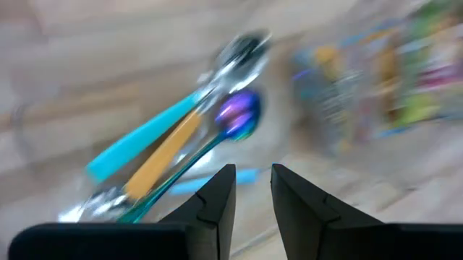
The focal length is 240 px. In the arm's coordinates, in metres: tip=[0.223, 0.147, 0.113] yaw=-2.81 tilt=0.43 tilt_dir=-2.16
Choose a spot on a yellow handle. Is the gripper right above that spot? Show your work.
Yellow handle: at (163, 156)
Going straight down, the gripper lands at: (198, 140)
Gap right in the picture: about -0.035 m
Gap up in the picture: about -0.011 m
Picture right, in the arm's axes = (cos(yaw), sin(yaw)) = (cos(-2.81), sin(-2.81)) = (-0.946, -0.326)
Picture up, in the arm's axes = (-sin(yaw), cos(yaw)) = (0.326, -0.946)
Move = gap right * picture right + gap up * picture up = -0.035 * (-0.946, -0.326) + (-0.011) * (0.326, -0.946) = (0.030, 0.022) m
Goal = tip + move = (0.223, 0.147) + (0.030, 0.022) = (0.253, 0.169) m
Length of the move = sqrt(0.030^2 + 0.022^2) = 0.037 m
Lined up (within 0.02 m)? 0.037 >= 0.02, so no
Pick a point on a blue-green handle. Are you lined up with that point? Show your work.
Blue-green handle: at (137, 141)
Going straight down, the gripper lands at: (198, 140)
Gap right in the picture: about -0.055 m
Gap up in the picture: about 0.002 m
Picture right, in the arm's axes = (cos(yaw), sin(yaw)) = (cos(-2.81), sin(-2.81)) = (-0.946, -0.326)
Picture up, in the arm's axes = (-sin(yaw), cos(yaw)) = (0.326, -0.946)
Move = gap right * picture right + gap up * picture up = -0.055 * (-0.946, -0.326) + 0.002 * (0.326, -0.946) = (0.053, 0.016) m
Goal = tip + move = (0.223, 0.147) + (0.053, 0.016) = (0.276, 0.163) m
Length of the move = sqrt(0.053^2 + 0.016^2) = 0.055 m
Lined up (within 0.02 m)? 0.055 >= 0.02, so no
